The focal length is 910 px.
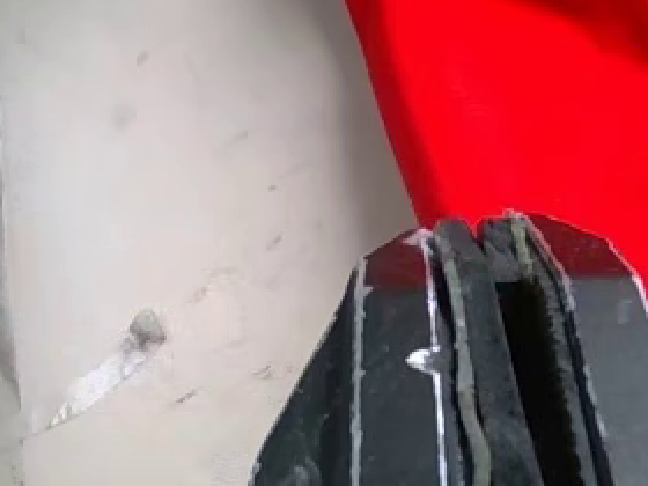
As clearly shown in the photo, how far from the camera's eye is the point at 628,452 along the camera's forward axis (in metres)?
0.061

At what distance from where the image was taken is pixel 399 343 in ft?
0.227

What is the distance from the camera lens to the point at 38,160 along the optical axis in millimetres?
203

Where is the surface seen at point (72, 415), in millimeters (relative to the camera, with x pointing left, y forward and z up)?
(46, 176, -32)

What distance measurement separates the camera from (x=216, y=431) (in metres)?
0.164

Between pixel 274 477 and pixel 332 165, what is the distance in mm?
109

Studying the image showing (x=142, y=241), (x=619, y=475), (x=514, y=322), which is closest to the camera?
(x=619, y=475)

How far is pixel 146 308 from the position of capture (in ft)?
0.584

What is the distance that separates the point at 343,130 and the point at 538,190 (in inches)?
2.18

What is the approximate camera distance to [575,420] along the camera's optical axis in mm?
64

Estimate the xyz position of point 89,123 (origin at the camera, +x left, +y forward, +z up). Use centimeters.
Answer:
(5.1, 20.1, 2.6)

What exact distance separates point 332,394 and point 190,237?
116 millimetres

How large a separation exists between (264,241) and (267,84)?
0.034 metres

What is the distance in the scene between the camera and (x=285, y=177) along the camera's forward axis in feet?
0.572

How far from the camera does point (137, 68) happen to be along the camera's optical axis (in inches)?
7.91

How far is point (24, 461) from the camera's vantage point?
0.177m

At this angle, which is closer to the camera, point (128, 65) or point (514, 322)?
point (514, 322)

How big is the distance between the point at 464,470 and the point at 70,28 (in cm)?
17.9

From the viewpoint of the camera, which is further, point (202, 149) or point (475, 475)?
point (202, 149)

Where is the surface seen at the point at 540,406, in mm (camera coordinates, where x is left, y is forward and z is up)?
(-17, 70, -12)

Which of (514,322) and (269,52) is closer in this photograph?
(514,322)

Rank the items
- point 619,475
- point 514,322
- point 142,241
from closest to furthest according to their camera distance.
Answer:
1. point 619,475
2. point 514,322
3. point 142,241

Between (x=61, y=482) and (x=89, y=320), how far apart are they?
0.098ft
